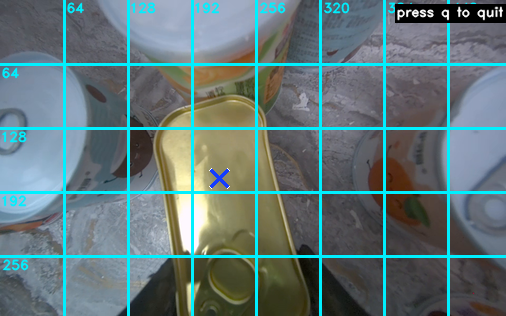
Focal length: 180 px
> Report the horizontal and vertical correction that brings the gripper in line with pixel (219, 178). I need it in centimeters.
Left 0.9 centimetres and up 4.4 centimetres.
